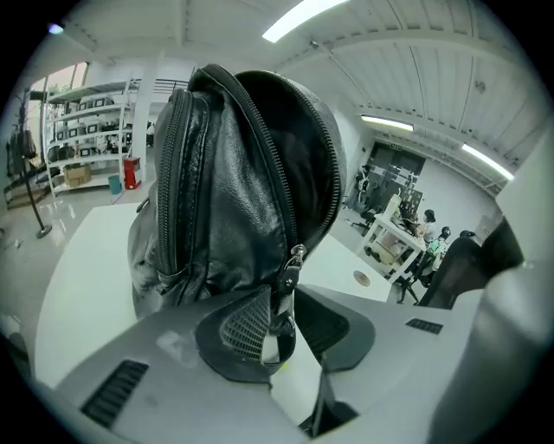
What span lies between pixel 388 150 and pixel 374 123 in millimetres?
1228

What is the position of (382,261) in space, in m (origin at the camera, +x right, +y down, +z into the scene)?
(1.734, 0.670, 1.840)

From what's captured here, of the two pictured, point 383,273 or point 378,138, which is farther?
point 378,138

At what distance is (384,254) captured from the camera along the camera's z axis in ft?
6.01

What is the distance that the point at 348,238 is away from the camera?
90.59 inches

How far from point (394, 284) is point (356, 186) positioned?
3.52m

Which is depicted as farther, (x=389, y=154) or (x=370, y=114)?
(x=389, y=154)

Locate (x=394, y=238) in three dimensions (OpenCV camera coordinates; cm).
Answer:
(192.2, 27.1, 178.0)

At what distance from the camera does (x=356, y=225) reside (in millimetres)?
2949

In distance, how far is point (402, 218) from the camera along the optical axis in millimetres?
1112

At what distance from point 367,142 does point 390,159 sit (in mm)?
955

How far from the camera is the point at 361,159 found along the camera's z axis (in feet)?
12.33

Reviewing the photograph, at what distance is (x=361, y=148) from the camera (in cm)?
345.8

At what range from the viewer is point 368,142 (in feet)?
11.37

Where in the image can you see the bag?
(216,191)

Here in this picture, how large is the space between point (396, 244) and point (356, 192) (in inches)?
109.09

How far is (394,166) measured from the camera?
3255 millimetres

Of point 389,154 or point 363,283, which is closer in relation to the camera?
point 363,283
